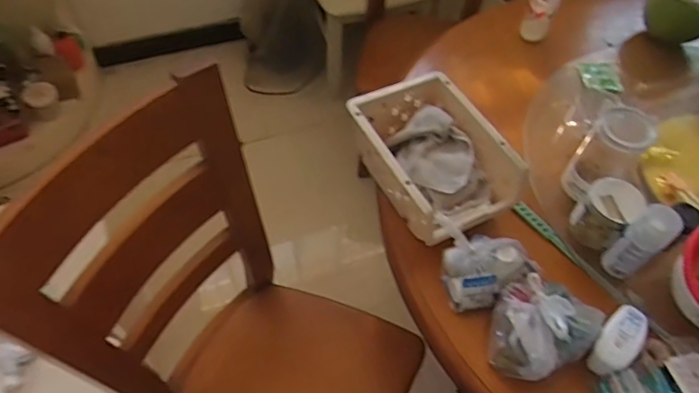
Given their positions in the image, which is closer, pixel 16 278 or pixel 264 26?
pixel 16 278

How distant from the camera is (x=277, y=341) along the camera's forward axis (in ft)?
3.691

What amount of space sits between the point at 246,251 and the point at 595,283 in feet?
2.150

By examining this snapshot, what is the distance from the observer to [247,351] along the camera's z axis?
1121 mm

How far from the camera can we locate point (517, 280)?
0.778 metres

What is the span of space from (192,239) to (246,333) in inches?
11.64

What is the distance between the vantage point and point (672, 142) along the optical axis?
3.289ft

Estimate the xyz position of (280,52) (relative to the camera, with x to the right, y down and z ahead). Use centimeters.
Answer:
(-30.1, -62.7, 224.4)

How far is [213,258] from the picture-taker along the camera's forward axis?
101.7cm

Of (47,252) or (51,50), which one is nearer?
(47,252)

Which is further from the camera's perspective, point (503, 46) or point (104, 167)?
point (503, 46)

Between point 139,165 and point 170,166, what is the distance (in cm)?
6.8

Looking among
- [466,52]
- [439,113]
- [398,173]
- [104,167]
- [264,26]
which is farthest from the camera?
[264,26]

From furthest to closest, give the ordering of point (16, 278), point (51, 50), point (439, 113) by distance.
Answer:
point (51, 50) → point (439, 113) → point (16, 278)

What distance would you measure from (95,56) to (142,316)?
1.535 m

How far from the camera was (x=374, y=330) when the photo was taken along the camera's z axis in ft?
3.538

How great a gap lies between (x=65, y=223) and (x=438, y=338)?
1.807 ft

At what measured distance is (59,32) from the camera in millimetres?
1844

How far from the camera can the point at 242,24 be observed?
209.2cm

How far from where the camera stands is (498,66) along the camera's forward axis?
112.9 centimetres

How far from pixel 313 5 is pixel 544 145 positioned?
1360 millimetres

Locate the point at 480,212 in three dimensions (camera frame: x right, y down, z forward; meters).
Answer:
(0.219, 0.026, 0.858)

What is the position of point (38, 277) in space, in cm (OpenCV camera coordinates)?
(-39.9, 10.3, 65.9)
